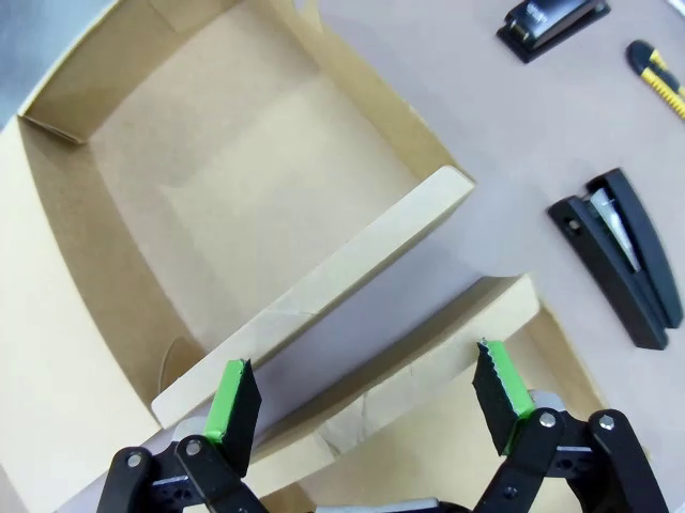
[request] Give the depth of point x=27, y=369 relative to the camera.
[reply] It's about 170 mm away.
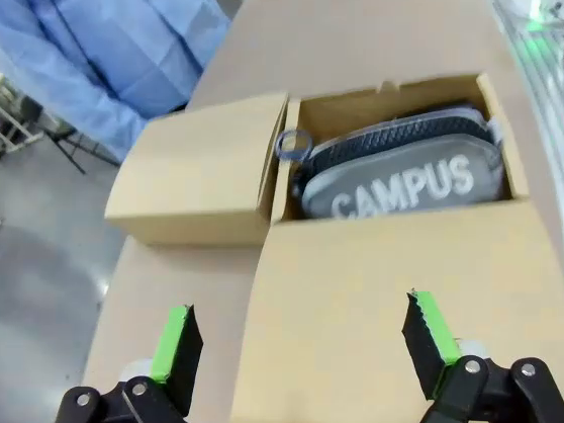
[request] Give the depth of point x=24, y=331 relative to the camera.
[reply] It's about 1700 mm away.
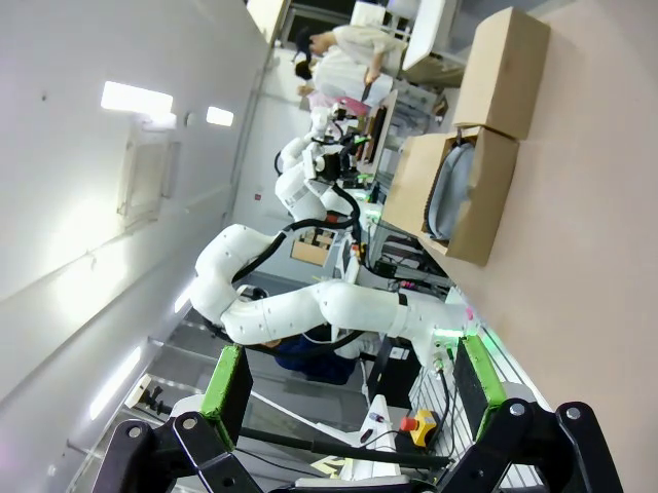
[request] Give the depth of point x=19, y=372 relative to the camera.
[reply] It's about 1565 mm away.
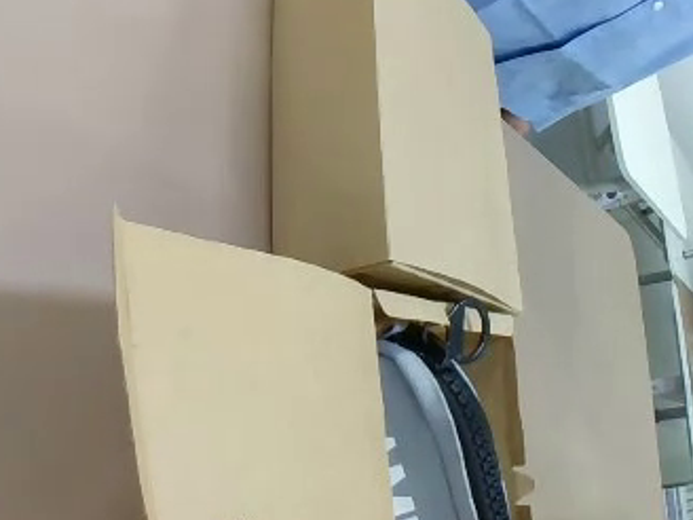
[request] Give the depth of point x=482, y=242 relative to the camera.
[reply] It's about 515 mm away.
